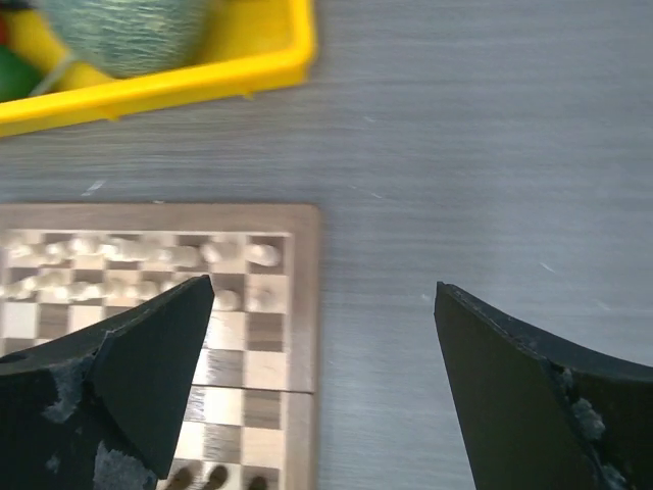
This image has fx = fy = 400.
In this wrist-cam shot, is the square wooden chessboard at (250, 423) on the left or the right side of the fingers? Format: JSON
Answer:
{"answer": "left"}
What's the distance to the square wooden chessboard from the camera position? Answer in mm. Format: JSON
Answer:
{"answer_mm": 304}
